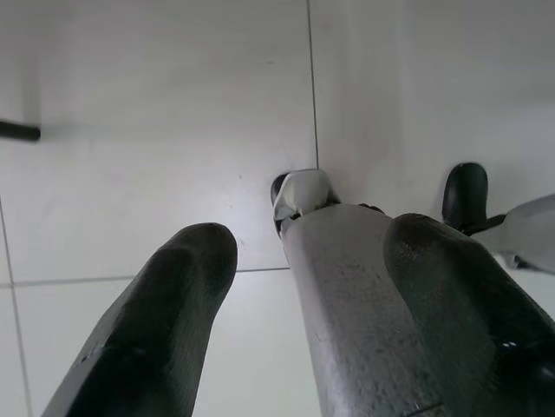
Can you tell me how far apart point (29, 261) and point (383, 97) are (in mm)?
696

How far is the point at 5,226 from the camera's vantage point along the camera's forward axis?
633 mm

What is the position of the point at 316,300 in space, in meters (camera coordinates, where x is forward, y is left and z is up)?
(0.134, -0.013, -0.035)

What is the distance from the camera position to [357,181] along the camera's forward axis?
618mm

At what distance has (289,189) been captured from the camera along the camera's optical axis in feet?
1.020

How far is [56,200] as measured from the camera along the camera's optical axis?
0.627 metres

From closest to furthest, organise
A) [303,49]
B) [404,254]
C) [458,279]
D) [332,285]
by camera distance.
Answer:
[458,279], [404,254], [332,285], [303,49]

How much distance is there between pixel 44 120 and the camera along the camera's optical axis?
0.617m

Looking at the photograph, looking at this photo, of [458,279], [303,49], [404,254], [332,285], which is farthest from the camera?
[303,49]

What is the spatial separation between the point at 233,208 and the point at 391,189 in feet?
0.908

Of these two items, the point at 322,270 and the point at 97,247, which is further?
the point at 97,247

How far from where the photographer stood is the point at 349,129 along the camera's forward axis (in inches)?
23.95

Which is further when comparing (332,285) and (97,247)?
(97,247)

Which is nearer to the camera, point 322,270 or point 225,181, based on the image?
point 322,270

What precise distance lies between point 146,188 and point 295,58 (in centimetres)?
33.9

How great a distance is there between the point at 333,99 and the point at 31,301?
2.154ft

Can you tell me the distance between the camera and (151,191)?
62.1 centimetres

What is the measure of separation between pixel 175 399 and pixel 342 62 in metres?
0.613

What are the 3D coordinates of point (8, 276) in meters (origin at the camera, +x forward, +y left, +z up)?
(0.639, 0.502, -0.127)

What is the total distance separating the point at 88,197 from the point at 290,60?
1.394ft

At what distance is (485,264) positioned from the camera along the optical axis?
0.069 meters

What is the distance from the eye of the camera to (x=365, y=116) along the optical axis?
1.982 ft

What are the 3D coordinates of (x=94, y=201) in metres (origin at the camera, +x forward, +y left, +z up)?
(0.625, 0.336, 0.009)
